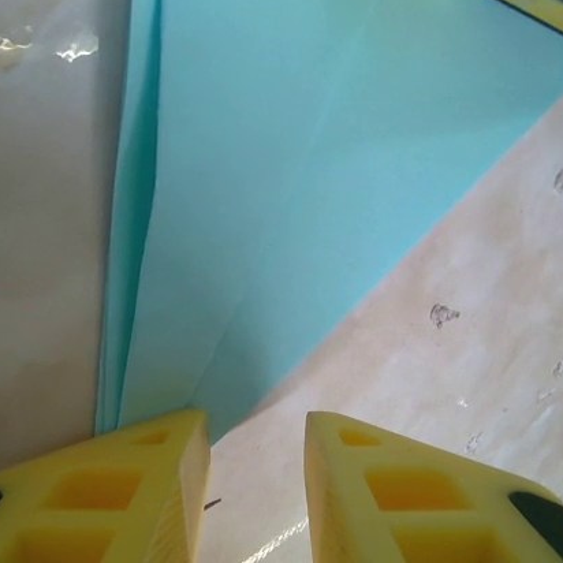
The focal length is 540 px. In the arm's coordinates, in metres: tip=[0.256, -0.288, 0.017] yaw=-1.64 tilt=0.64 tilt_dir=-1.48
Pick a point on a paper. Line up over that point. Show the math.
Paper: pixel (345, 84)
Where the gripper would land: (236, 419)
Offset right in the picture ≈ 0.022 m
Offset up in the picture ≈ 0.058 m
Picture right, in the arm's axes = (cos(yaw), sin(yaw)) = (cos(-1.64), sin(-1.64)) = (-0.069, -0.998)
Picture up, in the arm's axes = (-sin(yaw), cos(yaw)) = (0.998, -0.069)
Move = offset right · picture right + offset up · picture up = 0.022 · (-0.069, -0.998) + 0.058 · (0.998, -0.069) = (0.056, -0.026) m
Target = tip + move = (0.256, -0.288) + (0.056, -0.026) = (0.312, -0.314) m
Distance to move = √(0.056² + (-0.026)²) = 0.062 m
Already lined up (within 0.02 m)? 0.062 ≥ 0.02, so no
